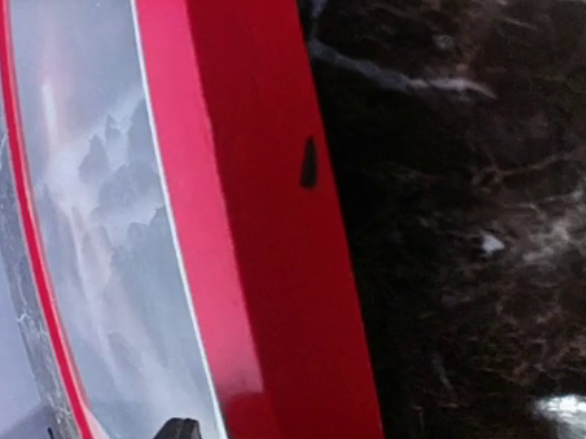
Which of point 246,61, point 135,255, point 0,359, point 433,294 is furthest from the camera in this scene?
point 0,359

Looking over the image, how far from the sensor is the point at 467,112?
8.7 cm

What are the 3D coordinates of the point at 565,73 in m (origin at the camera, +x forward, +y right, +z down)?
(0.071, 0.042, -0.022)

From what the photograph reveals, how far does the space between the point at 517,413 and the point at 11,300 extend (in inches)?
31.11

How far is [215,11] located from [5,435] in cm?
83.5

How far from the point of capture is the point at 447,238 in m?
0.096

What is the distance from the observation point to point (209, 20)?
74 millimetres

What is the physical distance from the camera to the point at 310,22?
0.366 ft

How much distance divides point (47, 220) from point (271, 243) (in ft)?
0.899

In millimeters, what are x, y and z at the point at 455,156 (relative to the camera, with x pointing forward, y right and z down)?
(91, 29, -11)

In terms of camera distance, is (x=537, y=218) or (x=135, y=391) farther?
(x=135, y=391)

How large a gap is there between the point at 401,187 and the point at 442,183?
10 millimetres

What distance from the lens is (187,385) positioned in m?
0.174

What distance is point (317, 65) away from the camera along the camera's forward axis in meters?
0.113

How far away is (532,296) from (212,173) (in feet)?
0.187

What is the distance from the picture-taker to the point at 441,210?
0.314ft

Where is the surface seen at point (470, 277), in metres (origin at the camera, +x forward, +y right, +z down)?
(0.094, 0.033, 0.011)

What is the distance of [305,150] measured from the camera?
81 mm

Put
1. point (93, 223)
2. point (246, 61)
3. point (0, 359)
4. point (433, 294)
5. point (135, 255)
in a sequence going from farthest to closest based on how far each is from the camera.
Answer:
point (0, 359), point (93, 223), point (135, 255), point (433, 294), point (246, 61)

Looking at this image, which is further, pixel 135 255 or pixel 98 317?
pixel 98 317

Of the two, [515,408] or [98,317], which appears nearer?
[515,408]

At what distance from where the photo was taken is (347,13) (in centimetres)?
10.3

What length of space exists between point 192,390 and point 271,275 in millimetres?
110
